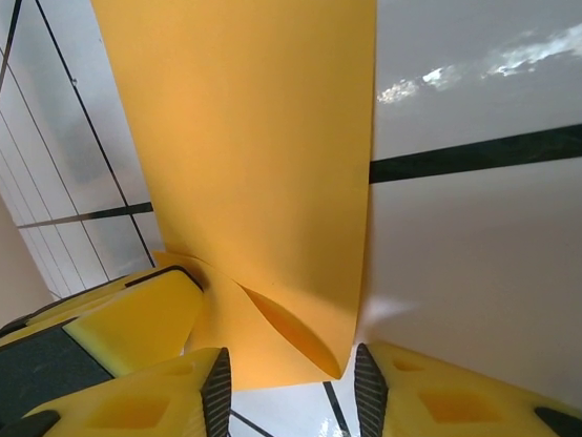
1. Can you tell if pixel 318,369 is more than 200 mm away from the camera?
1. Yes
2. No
2. No
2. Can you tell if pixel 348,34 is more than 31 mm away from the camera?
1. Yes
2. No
1. Yes
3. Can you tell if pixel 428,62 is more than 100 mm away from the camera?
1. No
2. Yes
1. No
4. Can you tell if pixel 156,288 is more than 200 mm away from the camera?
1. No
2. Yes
1. No
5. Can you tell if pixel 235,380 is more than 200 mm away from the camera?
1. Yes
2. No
2. No
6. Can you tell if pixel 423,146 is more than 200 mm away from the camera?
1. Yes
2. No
2. No
